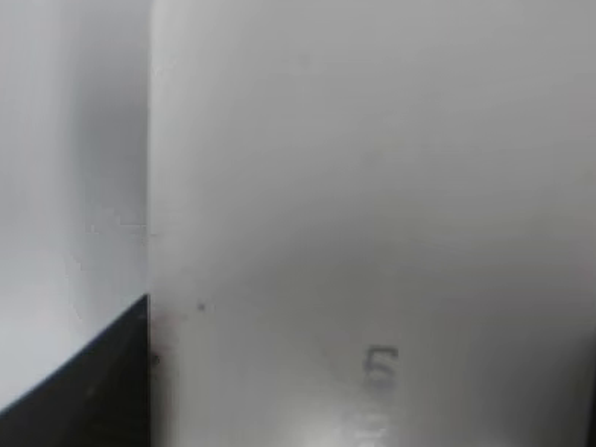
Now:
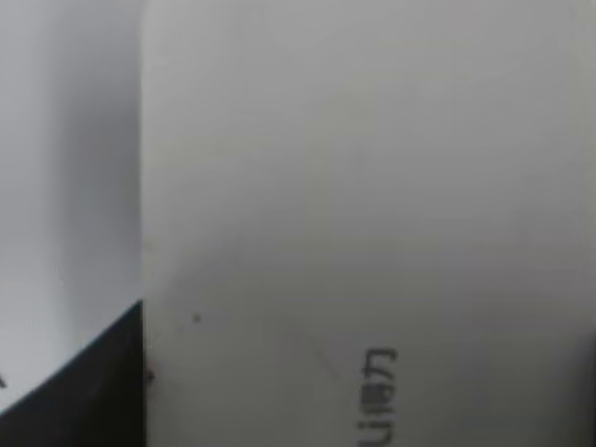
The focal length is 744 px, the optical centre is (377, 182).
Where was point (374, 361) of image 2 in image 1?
moved
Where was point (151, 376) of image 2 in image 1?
on the gripper
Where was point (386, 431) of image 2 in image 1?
moved
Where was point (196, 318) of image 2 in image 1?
moved
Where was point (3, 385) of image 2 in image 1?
out of view
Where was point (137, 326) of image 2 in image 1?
on the gripper
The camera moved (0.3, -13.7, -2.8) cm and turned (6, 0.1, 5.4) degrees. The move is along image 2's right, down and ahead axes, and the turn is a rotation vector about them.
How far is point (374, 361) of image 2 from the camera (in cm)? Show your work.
In image 1: it moved, so can't triangulate
Depth ≈ 9.4 cm
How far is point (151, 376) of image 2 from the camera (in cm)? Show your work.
In image 1: it moves with the camera, so can't triangulate
Depth ≈ 9.4 cm
